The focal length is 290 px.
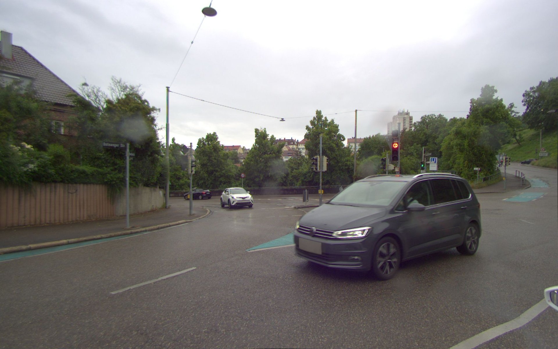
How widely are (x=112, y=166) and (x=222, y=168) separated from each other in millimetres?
30949

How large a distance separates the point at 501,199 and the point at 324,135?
62.2 feet

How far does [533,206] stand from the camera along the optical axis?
47.7ft

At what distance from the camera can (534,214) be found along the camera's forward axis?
473 inches

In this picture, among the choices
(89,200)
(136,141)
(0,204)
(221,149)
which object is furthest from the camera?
(221,149)

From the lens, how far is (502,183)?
91.0ft

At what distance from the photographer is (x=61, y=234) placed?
28.1 ft

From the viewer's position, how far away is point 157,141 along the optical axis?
15.5 metres

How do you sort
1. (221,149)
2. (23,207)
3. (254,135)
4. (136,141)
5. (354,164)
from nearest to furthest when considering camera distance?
(23,207), (136,141), (354,164), (254,135), (221,149)

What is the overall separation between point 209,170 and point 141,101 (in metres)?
32.1

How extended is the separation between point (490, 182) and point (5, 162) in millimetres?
39658

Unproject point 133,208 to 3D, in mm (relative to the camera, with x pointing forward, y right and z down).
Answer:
(15967, -8224, 1719)

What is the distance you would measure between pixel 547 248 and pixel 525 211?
821 cm

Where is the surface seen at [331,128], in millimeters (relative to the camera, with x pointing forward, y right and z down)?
(34959, 6152, -5687)

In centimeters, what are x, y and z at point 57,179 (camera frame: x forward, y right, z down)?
(1170, -914, 12)

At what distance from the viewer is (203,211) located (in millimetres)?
17556

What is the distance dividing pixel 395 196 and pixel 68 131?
21675 mm

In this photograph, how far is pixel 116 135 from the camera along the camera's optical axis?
46.4 ft

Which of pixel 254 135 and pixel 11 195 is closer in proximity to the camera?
pixel 11 195

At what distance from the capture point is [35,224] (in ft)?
34.2

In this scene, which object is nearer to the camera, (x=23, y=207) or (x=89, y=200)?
(x=23, y=207)

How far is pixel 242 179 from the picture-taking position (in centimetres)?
4335

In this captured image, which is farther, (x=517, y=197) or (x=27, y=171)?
(x=517, y=197)
